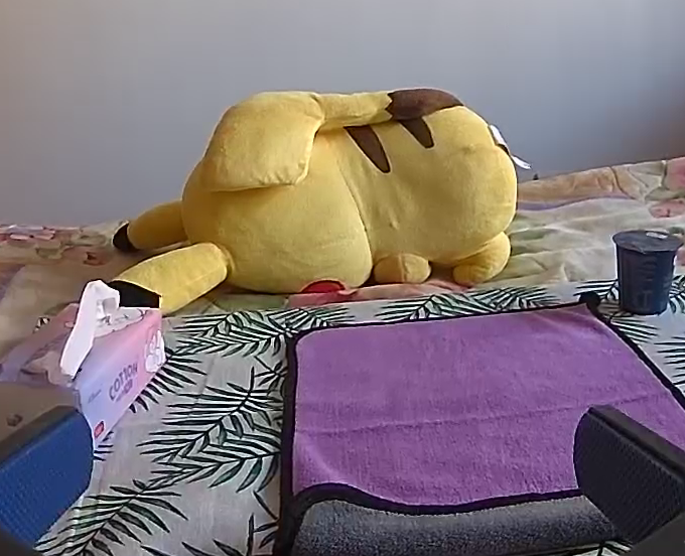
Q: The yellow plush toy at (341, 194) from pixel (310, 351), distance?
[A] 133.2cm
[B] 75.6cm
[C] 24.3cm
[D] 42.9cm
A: [C] 24.3cm
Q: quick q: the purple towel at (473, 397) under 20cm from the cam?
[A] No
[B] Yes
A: [A] No
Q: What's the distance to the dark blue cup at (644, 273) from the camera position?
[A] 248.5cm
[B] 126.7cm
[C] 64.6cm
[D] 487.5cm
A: [C] 64.6cm
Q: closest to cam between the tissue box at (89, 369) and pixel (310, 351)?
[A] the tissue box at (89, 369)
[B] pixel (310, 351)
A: [A] the tissue box at (89, 369)
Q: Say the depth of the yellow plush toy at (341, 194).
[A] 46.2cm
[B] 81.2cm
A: [B] 81.2cm
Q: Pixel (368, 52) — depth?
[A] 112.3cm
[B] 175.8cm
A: [B] 175.8cm
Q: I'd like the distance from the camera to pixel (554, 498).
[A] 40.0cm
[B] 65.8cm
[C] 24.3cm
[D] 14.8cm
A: [A] 40.0cm
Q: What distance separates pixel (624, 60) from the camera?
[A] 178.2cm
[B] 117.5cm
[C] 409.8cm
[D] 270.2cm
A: [A] 178.2cm
